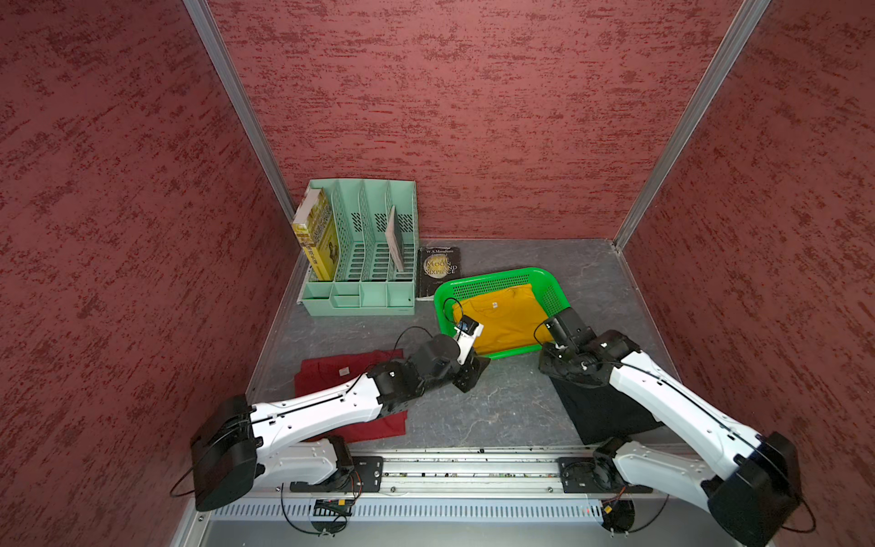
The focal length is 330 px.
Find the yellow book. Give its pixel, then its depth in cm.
(314, 229), 94.6 cm
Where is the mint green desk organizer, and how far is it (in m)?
(375, 222), 1.153 m
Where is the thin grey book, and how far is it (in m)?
(393, 232), 0.997 m
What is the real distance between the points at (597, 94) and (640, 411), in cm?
77.2
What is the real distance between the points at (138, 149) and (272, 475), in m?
0.615
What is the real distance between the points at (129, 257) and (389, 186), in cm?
62.9
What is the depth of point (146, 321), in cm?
60.9
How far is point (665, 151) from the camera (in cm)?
96.9
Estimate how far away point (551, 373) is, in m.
0.711
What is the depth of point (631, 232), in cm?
120.2
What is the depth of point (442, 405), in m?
0.854
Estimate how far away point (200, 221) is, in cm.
74.5
